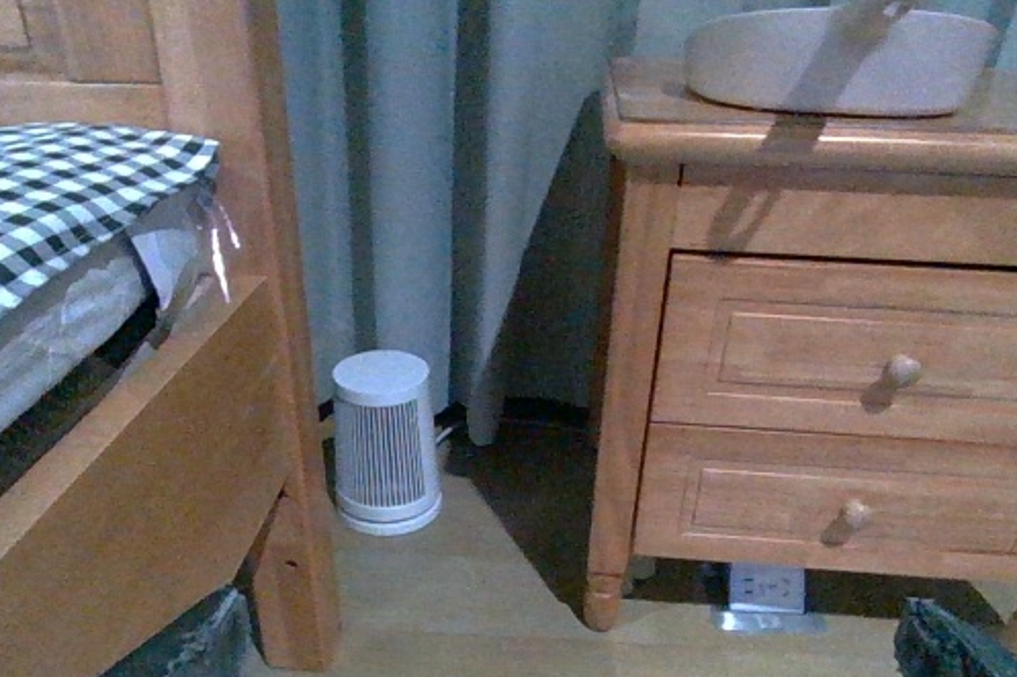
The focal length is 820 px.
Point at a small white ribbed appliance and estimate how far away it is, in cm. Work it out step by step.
Pixel: (383, 442)
Edge pixels: (387, 350), (387, 534)
Apparent size = 534 - 350 = 184 px
Physical size ≈ 21.9 cm
Distance from the camera = focal length · physical size / apparent size = 820 · 21.9 / 184 = 97.6 cm
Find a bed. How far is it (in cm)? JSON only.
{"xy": [31, 463], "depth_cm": 34.7}
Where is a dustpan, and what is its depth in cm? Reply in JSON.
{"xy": [842, 56], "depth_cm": 56.2}
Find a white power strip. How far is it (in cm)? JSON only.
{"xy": [766, 588], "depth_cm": 88.0}
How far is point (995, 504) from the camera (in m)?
0.708
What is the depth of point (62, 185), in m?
0.385
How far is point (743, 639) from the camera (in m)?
0.849
